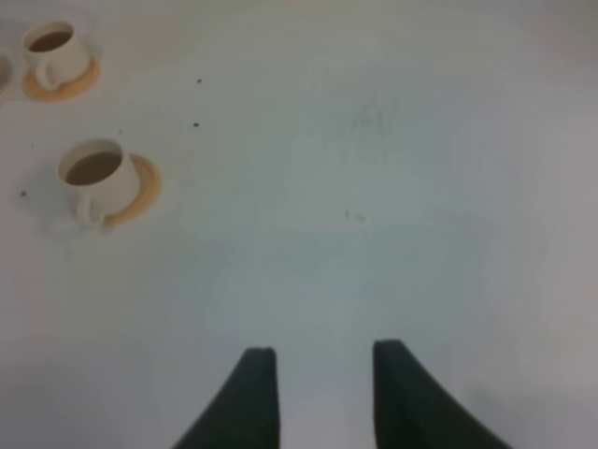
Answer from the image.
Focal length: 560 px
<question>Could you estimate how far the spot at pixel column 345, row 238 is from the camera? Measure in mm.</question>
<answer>390 mm.</answer>
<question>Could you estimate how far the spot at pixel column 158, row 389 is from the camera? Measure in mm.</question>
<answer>332 mm.</answer>
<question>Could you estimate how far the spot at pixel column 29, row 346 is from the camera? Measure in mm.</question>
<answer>359 mm.</answer>
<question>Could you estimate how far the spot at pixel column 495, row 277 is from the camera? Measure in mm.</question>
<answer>362 mm.</answer>
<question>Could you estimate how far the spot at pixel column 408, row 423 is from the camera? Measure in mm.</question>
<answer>87 mm.</answer>
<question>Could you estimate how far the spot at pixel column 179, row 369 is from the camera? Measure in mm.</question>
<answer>339 mm.</answer>
